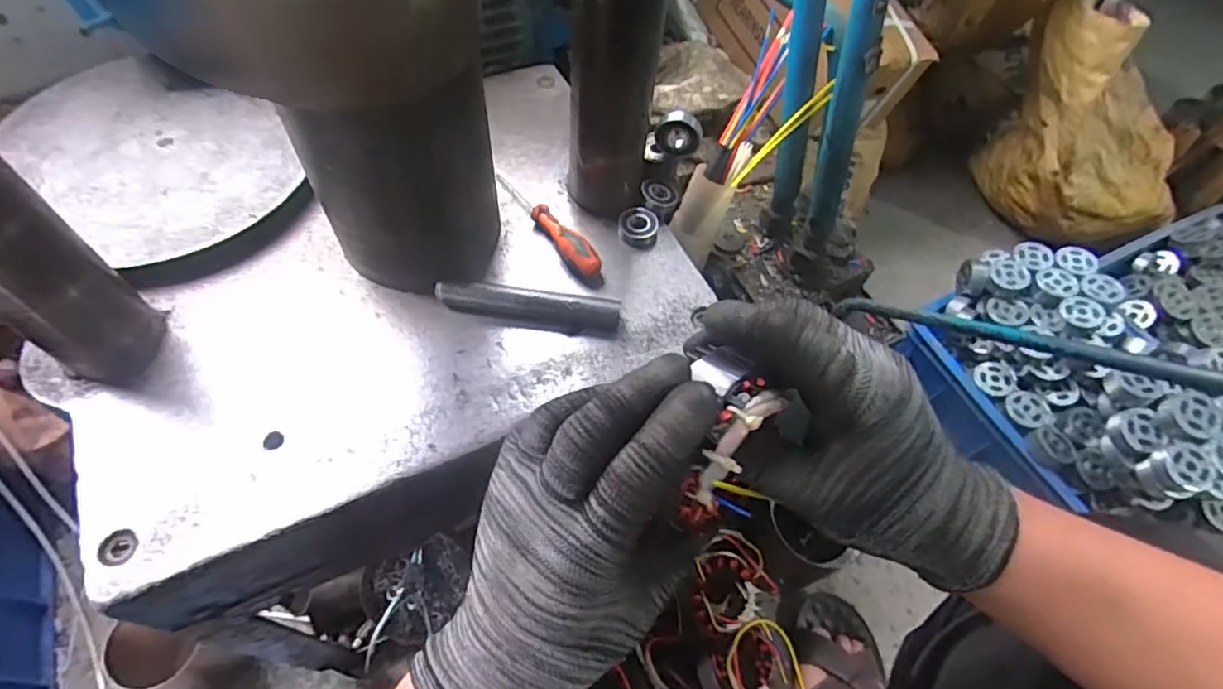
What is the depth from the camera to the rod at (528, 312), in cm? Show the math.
Edge pixels: (434, 295), (621, 319)
True size parallel to the image plane ~ 14.6 cm
Size in pixels = sqrt((621 - 434)**2 + (319 - 295)**2) = 189 px
Focal length ~ 610 px
Distance = focal length * true size / size in pixels = 610 * 14.6 / 189 = 47.1 cm
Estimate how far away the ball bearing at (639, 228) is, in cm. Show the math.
Edge pixels: (639, 206), (639, 249)
True size parallel to the image plane ~ 3.7 cm
Size in pixels = 249 - 206 = 43 px
Distance = focal length * true size / size in pixels = 610 * 3.7 / 43 = 52.5 cm
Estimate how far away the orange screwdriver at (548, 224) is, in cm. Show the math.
Edge pixels: (498, 171), (594, 288)
True size parallel to the image plane ~ 12.9 cm
Size in pixels = sqrt((594 - 498)**2 + (288 - 171)**2) = 151 px
Distance = focal length * true size / size in pixels = 610 * 12.9 / 151 = 52.1 cm
